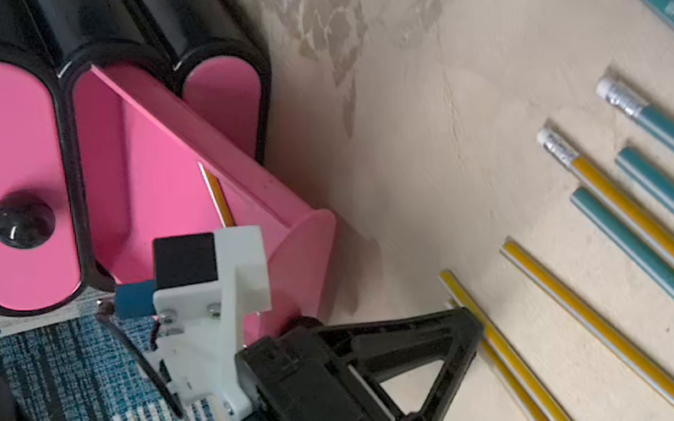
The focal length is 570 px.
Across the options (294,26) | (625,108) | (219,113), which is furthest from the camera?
(219,113)

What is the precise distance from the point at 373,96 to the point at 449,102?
6.4 centimetres

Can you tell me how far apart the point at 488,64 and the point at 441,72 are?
0.104 feet

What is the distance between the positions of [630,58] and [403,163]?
0.15m

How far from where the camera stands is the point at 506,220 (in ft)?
0.81

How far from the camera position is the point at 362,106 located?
336 millimetres

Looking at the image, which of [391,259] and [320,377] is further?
[391,259]

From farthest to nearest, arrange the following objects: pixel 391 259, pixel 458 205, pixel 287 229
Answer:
pixel 391 259 > pixel 287 229 > pixel 458 205

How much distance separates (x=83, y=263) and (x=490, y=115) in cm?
32.9

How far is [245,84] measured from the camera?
1.389 ft

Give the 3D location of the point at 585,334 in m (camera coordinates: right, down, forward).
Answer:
(0.102, 0.047, 0.216)

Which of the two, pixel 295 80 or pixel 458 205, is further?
pixel 295 80

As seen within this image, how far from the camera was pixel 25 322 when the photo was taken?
88.1 cm

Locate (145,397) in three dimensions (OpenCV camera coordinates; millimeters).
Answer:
(-251, 245, 866)

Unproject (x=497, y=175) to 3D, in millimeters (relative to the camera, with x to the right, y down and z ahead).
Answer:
(72, -15, 247)

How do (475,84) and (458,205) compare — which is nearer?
(475,84)

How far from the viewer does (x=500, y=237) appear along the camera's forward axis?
0.25 m

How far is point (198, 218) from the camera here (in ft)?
1.43

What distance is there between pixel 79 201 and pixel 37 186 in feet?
0.09

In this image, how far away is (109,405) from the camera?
0.85 m

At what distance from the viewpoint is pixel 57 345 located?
34.47 inches

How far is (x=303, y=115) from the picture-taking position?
402 mm

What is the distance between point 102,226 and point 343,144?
204 mm
